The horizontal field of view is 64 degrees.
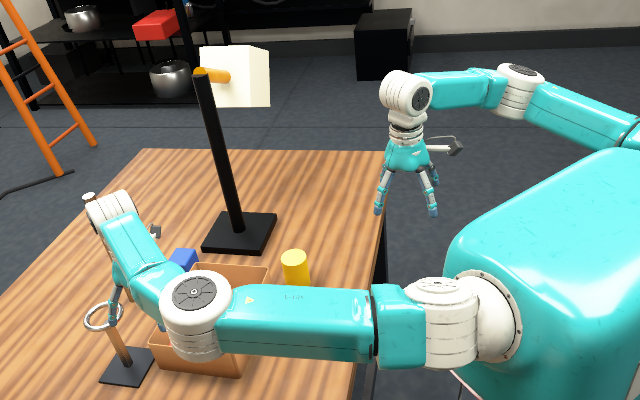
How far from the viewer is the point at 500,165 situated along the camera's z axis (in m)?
3.184

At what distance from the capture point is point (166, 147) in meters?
3.886

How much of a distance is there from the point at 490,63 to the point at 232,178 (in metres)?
3.800

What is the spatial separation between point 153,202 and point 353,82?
3.134 meters

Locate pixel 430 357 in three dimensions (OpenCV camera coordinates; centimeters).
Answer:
(13.4, 19.2, 61.8)

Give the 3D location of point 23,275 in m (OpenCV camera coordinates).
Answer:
(-0.852, 0.217, 1.459)

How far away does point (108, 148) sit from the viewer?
3980 millimetres

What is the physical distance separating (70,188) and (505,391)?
3.478 meters

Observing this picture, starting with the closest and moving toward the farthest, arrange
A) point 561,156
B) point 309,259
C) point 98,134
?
1. point 309,259
2. point 561,156
3. point 98,134

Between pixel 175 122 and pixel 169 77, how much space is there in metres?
0.474

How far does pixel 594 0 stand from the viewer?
4410mm

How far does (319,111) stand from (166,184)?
247.7 cm

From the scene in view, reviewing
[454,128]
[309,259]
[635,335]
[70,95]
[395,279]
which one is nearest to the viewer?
[635,335]

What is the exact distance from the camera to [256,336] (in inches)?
24.95

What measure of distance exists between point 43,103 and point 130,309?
4.238 m

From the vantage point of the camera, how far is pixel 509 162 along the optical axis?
3.201m

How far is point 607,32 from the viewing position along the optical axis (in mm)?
4481

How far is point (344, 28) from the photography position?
5.009 meters

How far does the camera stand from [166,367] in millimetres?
1120

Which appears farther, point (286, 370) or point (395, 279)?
point (395, 279)

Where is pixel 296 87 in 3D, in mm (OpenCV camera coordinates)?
(-212, -1013, 4572)

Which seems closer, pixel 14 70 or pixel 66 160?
pixel 66 160

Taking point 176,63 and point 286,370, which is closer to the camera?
point 286,370
